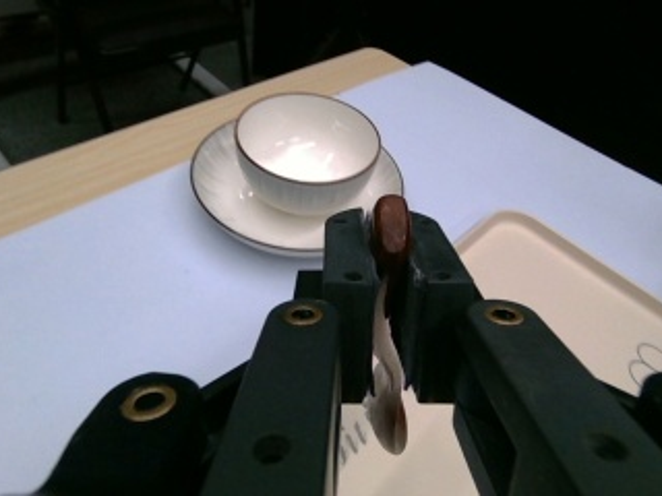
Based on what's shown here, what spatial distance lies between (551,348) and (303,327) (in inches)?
1.50

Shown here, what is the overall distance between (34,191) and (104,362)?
204 millimetres

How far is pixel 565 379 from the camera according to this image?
0.195 ft

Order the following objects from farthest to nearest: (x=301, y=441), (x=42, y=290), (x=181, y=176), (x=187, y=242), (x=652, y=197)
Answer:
(x=652, y=197)
(x=181, y=176)
(x=187, y=242)
(x=42, y=290)
(x=301, y=441)

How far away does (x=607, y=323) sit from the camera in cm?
36.1

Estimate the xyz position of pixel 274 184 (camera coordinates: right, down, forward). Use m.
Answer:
(-0.040, -0.045, 0.323)

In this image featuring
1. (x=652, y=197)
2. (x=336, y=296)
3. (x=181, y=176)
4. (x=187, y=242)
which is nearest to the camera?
(x=336, y=296)

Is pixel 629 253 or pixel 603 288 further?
pixel 629 253

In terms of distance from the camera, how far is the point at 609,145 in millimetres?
1006

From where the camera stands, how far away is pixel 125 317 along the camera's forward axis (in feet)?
1.014

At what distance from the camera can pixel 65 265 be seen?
0.330 metres

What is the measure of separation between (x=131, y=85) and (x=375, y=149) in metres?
1.524

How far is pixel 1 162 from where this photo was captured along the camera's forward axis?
1.236 m

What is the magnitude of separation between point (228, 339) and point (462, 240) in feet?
0.687

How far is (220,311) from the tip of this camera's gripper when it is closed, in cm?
23.5

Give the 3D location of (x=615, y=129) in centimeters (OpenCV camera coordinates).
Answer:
(64.1, -26.8, 98.2)

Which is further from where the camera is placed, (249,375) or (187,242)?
(187,242)

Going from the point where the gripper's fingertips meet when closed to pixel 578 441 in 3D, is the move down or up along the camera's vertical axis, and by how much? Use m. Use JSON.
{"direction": "down", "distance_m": 0.020}

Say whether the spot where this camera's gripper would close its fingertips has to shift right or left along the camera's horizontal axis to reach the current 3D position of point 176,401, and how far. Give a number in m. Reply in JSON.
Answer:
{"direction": "left", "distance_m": 0.035}

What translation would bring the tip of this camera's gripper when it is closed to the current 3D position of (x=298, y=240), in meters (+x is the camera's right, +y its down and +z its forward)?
(-0.040, -0.008, 0.255)

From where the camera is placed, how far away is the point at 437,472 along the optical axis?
26.6cm

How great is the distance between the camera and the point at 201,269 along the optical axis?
13.58 inches

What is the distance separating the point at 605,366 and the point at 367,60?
514 mm

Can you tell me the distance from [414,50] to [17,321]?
4.227ft

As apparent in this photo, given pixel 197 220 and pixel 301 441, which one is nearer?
pixel 301 441

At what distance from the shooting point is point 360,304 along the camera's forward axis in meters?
0.084

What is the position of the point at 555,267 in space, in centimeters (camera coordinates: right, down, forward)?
(20.2, 1.8, 39.6)
